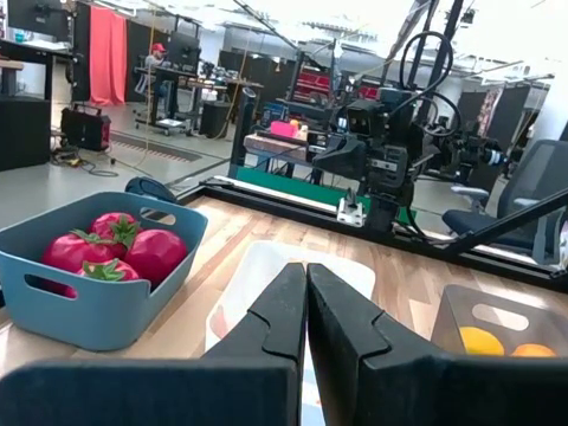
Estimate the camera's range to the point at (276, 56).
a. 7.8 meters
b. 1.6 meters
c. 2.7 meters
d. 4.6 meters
d
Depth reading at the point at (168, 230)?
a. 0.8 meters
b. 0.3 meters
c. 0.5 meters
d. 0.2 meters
c
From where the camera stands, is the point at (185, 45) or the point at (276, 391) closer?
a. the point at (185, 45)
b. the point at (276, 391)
b
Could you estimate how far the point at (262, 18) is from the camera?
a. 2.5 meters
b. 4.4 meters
b
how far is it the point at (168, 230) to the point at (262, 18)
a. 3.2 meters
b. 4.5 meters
b
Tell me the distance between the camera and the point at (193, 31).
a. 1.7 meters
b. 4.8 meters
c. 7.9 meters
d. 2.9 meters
b
